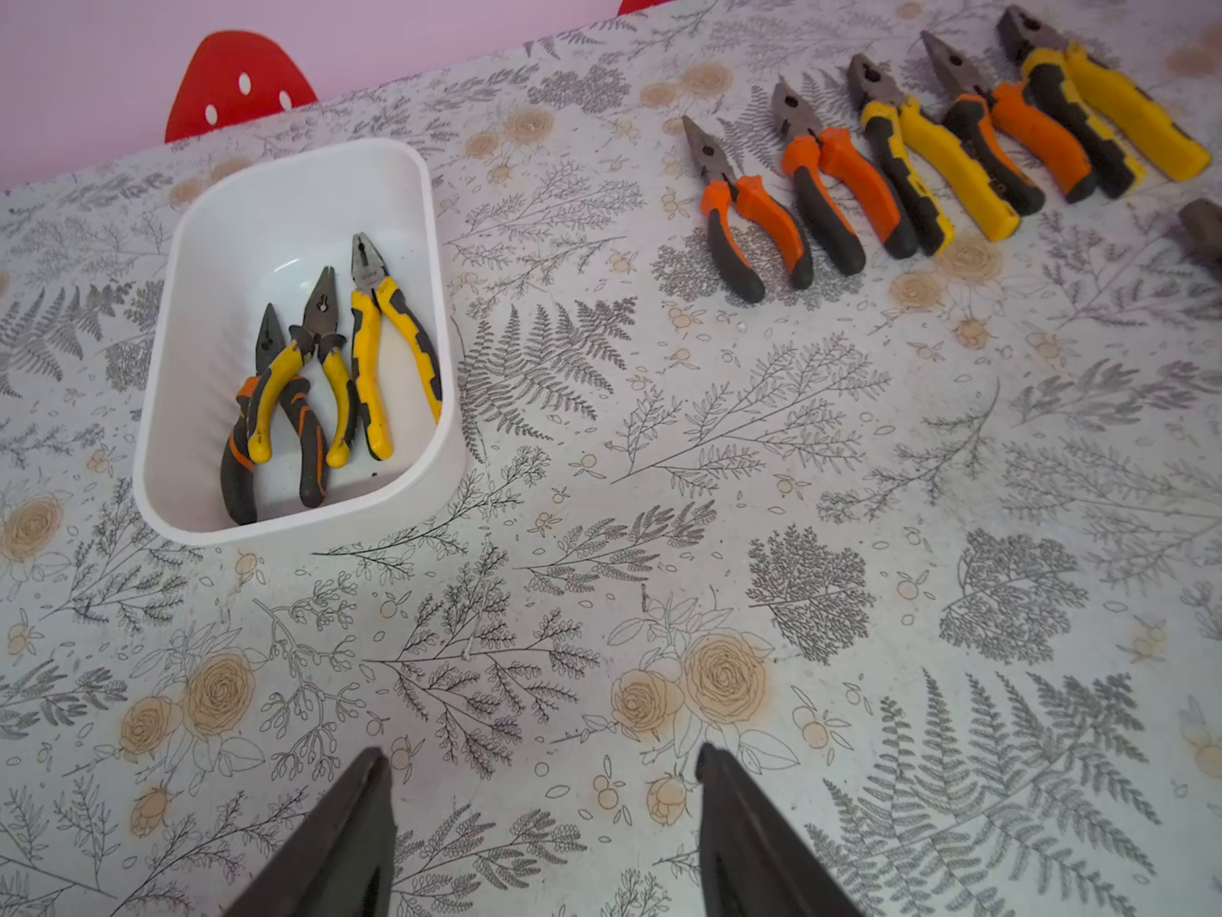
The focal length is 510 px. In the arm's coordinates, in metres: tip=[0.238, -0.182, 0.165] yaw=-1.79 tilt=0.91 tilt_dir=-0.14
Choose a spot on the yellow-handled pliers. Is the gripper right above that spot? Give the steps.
Yellow-handled pliers: pixel (380, 303)
Going straight down, the gripper lands at: (595, 745)
Offset right in the picture ≈ -0.128 m
Offset up in the picture ≈ 0.237 m
Picture right, in the arm's axes = (cos(yaw), sin(yaw)) = (cos(-1.79), sin(-1.79)) = (-0.217, -0.976)
Picture up, in the arm's axes = (-sin(yaw), cos(yaw)) = (0.976, -0.217)
Move = offset right × picture right + offset up × picture up = -0.128 × (-0.217, -0.976) + 0.237 × (0.976, -0.217) = (0.259, 0.073) m
New position = tip + move = (0.238, -0.182) + (0.259, 0.073) = (0.497, -0.109) m
Distance to move = √(0.259² + 0.073²) = 0.269 m
Lined up (within 0.02 m)? 0.269 ≥ 0.02, so no
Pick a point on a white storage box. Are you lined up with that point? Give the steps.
White storage box: pixel (273, 224)
Going straight down, the gripper lands at: (595, 745)
Offset right in the picture ≈ -0.198 m
Offset up in the picture ≈ 0.287 m
Picture right, in the arm's axes = (cos(yaw), sin(yaw)) = (cos(-1.79), sin(-1.79)) = (-0.217, -0.976)
Picture up, in the arm's axes = (-sin(yaw), cos(yaw)) = (0.976, -0.217)
Move = offset right × picture right + offset up × picture up = -0.198 × (-0.217, -0.976) + 0.287 × (0.976, -0.217) = (0.323, 0.131) m
New position = tip + move = (0.238, -0.182) + (0.323, 0.131) = (0.561, -0.051) m
Distance to move = √(0.323² + 0.131²) = 0.349 m
Lined up (within 0.02 m)? 0.349 ≥ 0.02, so no
